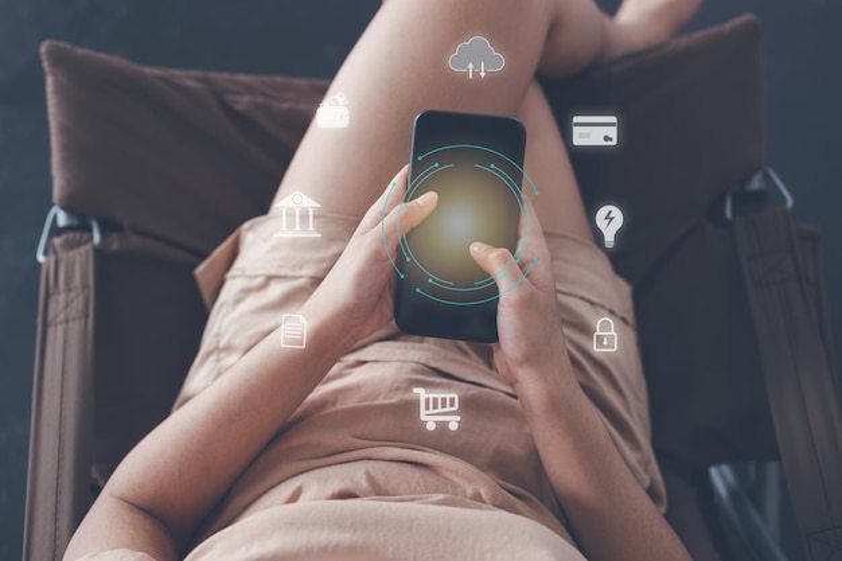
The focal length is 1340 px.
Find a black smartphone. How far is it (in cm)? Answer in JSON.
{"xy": [459, 223], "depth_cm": 85.8}
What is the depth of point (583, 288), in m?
0.967
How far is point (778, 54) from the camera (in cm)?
126.1
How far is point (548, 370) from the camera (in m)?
0.828
